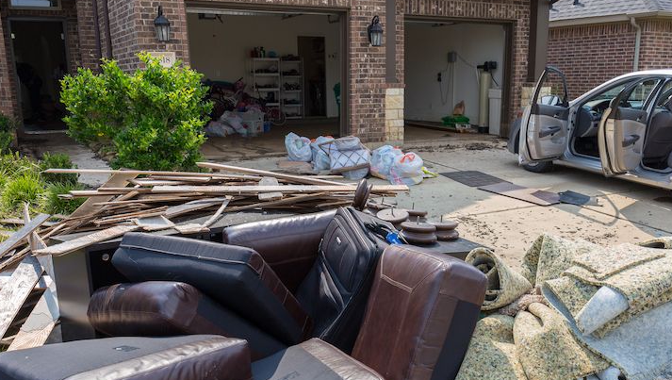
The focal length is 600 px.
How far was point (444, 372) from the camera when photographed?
8.09ft

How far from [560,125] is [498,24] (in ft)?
16.0

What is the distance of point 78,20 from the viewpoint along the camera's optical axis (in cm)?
1217

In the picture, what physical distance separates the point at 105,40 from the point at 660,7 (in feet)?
39.9

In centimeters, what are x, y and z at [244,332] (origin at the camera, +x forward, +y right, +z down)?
(285, -43, 68)

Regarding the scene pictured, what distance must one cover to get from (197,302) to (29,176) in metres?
5.54

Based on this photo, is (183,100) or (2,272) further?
(183,100)

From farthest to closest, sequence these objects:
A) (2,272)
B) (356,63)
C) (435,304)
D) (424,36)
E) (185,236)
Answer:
1. (424,36)
2. (356,63)
3. (2,272)
4. (185,236)
5. (435,304)

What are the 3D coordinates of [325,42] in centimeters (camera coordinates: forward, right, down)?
(1876, -30, -456)

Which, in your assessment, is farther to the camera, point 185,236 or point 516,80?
point 516,80

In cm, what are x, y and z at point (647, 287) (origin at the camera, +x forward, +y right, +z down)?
(246, 134, 42)

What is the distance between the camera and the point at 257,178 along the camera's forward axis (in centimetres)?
533

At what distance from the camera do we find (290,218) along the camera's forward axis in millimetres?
3648

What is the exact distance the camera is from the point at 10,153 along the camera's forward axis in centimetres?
907

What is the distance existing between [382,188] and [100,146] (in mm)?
5877

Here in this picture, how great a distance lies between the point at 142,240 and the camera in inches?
124

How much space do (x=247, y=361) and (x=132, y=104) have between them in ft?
16.2

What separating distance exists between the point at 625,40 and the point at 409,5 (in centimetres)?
671

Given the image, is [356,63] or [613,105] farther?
[356,63]

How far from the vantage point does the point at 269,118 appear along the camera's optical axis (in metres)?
16.3

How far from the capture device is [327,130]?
1458 centimetres

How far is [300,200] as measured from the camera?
462cm

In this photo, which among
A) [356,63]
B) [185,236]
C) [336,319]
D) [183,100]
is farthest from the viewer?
[356,63]
